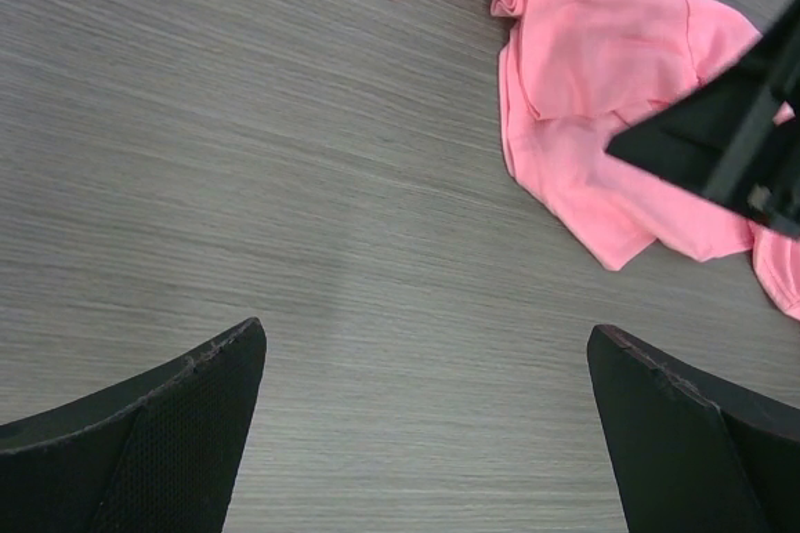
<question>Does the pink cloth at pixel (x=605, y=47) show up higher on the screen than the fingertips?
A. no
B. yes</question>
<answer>B. yes</answer>
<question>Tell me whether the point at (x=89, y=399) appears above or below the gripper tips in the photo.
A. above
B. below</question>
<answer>B. below</answer>
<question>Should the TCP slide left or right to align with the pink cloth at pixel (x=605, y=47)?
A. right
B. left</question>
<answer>A. right</answer>
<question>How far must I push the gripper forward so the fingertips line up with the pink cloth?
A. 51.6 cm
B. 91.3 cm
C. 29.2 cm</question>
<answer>C. 29.2 cm</answer>
